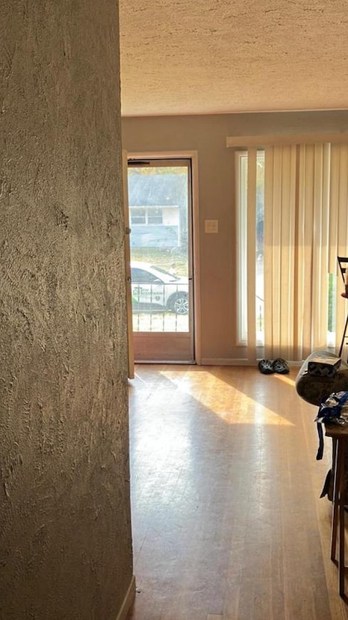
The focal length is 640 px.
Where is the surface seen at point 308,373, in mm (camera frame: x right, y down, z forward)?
(681, 323, 3252)

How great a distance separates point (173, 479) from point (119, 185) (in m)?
2.00

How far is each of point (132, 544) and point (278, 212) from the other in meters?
4.30

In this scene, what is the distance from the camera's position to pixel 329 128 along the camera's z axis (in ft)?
20.4

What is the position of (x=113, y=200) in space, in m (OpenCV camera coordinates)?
(-0.21, -0.39, 2.29)

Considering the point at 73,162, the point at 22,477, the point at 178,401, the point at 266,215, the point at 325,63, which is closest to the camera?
the point at 22,477

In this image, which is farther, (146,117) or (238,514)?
(146,117)

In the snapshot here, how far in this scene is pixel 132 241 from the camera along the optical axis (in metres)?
6.75

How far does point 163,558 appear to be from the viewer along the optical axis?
2858 mm

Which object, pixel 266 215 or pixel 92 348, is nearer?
pixel 92 348

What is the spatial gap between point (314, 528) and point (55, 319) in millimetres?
2067

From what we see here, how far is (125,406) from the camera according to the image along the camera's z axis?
96.4 inches

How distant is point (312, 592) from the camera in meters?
2.57

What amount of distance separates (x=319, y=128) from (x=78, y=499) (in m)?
5.26

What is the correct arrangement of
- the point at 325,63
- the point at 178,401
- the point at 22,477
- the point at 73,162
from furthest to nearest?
the point at 178,401
the point at 325,63
the point at 73,162
the point at 22,477

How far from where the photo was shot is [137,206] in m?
6.69

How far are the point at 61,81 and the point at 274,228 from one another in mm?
4949

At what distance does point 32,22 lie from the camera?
144cm

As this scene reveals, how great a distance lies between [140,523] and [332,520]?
940mm

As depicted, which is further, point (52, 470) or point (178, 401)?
point (178, 401)

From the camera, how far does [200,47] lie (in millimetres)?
3701

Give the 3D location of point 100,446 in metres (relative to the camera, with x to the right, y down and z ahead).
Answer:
(-0.24, 0.44, 2.07)

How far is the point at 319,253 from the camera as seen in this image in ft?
21.1
